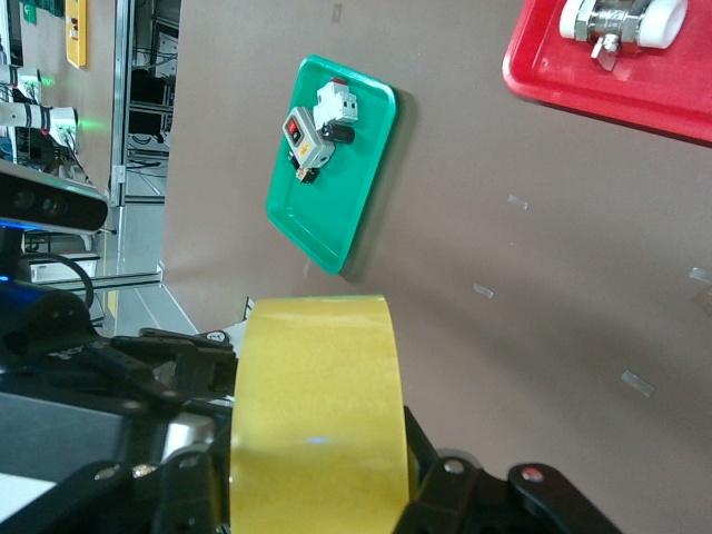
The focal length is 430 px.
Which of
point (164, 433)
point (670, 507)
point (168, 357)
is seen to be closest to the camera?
point (164, 433)

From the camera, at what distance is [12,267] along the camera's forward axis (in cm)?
21.3

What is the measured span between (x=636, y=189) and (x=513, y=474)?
439 millimetres

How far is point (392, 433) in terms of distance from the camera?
0.12 meters

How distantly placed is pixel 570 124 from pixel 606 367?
279 millimetres

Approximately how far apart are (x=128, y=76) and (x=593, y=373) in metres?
1.96

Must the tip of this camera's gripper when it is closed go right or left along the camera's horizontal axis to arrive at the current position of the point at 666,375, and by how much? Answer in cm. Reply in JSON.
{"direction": "right", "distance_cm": 32.9}

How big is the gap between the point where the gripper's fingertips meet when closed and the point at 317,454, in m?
0.05

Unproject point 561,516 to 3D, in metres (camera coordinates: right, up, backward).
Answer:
(0.044, -0.054, -0.093)

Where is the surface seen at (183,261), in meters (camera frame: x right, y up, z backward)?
(-0.554, 0.021, -1.353)

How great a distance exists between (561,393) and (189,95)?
1.19 metres

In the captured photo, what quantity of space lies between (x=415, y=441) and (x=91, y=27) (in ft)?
7.85

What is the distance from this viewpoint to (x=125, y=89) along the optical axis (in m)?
1.75

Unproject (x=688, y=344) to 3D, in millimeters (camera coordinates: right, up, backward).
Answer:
(328, -75, -424)

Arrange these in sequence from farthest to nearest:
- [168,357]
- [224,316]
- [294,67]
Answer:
[224,316] → [294,67] → [168,357]

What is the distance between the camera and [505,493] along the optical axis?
0.352 ft

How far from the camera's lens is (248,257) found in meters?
1.04

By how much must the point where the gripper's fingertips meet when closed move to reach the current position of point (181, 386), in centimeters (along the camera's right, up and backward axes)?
(-8.4, -0.3, -6.6)

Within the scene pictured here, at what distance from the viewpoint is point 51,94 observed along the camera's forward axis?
2.65 meters

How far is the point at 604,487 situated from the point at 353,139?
0.60 metres

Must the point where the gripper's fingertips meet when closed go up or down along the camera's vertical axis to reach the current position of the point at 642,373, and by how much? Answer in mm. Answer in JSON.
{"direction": "down", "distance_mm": 52}

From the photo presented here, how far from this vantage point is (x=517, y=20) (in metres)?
0.52

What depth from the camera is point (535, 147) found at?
517 mm

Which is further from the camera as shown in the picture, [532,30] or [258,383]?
[532,30]

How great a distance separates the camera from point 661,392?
445 millimetres

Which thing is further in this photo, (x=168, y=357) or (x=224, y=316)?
(x=224, y=316)

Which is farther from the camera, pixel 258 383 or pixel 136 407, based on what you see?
pixel 136 407
